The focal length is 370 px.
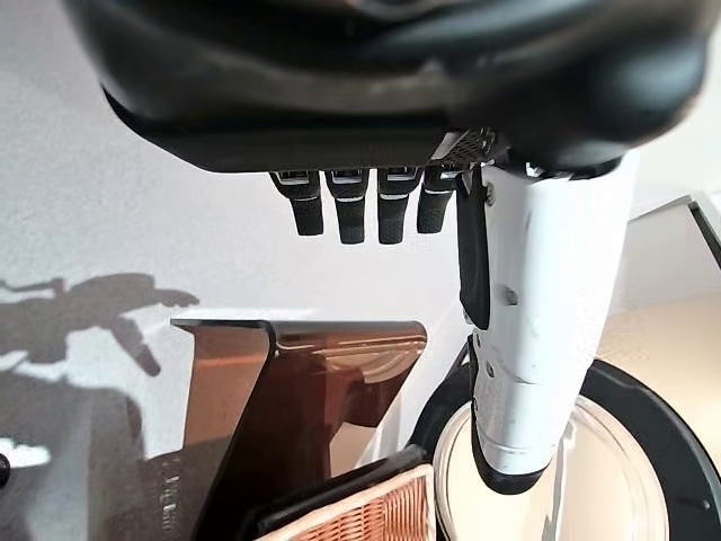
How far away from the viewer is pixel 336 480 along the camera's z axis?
41.2 centimetres

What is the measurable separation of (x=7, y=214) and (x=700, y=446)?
3.050 feet

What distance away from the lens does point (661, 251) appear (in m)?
1.295

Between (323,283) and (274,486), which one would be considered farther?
(323,283)

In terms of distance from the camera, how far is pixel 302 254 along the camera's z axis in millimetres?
863

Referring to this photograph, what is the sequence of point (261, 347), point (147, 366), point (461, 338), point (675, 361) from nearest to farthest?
point (261, 347)
point (147, 366)
point (675, 361)
point (461, 338)

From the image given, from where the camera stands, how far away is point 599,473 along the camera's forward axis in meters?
0.448

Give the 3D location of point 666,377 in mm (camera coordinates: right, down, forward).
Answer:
(632, 236, 758)

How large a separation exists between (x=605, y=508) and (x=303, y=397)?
38.7 cm

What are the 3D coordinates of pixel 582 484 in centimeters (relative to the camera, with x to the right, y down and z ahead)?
(27.6, 28.0, 46.0)

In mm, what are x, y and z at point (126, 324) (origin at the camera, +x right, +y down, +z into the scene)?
(-373, 90, 558)

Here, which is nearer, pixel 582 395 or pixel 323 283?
pixel 582 395

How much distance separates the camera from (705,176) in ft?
4.500

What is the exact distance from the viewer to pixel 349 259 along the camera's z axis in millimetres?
969

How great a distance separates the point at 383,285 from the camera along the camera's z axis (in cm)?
103.7

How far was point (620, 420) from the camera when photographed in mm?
462

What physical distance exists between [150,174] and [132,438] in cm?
44.6

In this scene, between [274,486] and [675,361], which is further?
[675,361]

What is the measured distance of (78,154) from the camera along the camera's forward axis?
59.5 centimetres

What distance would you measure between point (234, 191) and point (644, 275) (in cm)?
133.3

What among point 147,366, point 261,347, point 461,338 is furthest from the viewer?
point 461,338

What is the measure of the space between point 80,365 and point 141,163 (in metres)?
0.360

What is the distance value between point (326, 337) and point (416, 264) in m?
0.786
